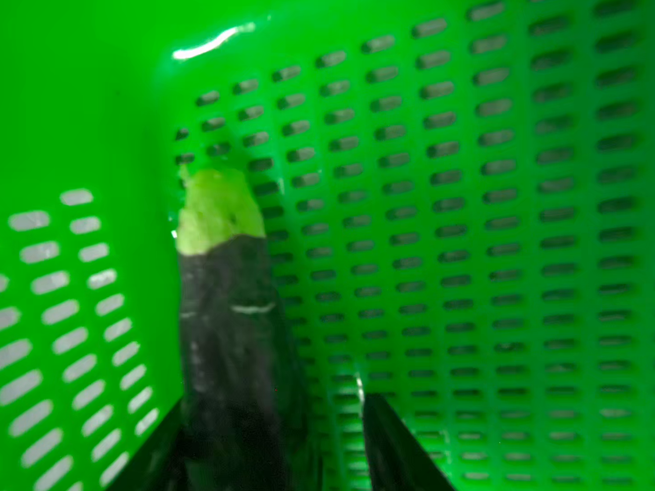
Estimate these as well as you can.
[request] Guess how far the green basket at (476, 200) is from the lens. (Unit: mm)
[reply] Roughly 87 millimeters.
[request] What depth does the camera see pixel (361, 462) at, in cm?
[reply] Around 11.0 centimeters.
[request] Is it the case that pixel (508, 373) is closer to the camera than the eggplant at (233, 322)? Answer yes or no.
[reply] no
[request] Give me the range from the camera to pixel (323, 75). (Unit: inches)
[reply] Depth: 3.2 inches.
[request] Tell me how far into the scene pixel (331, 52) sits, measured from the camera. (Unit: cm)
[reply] Roughly 7.9 centimeters from the viewpoint.
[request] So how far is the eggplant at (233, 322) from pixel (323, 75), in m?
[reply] Around 0.065 meters, point to point.
